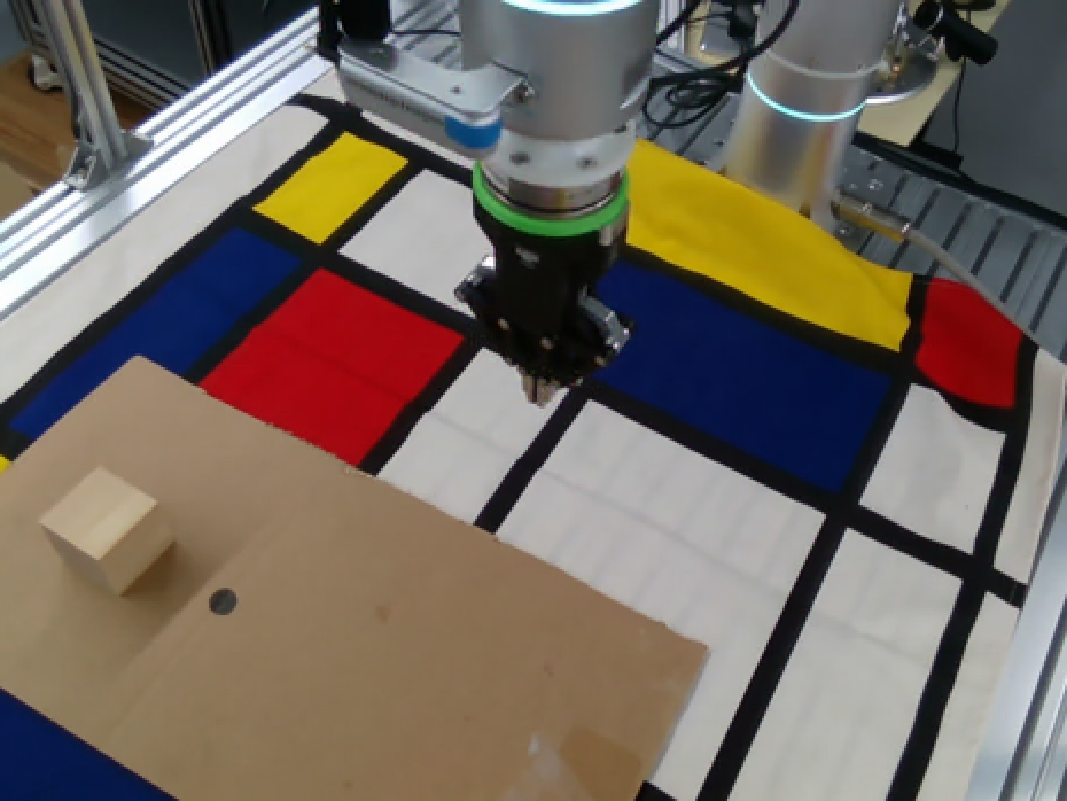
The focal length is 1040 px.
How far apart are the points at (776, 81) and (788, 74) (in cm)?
1.7
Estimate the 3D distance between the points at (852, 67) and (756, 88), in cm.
10.2
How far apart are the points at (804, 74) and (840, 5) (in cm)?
7.5
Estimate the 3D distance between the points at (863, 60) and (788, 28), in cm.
7.7
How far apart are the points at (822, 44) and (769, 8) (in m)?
0.071
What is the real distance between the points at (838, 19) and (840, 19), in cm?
0.2
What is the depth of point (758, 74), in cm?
102.4
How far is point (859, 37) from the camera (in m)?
0.947
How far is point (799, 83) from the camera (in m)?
0.990
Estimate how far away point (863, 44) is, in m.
0.956
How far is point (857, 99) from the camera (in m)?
1.012
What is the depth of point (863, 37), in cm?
94.9
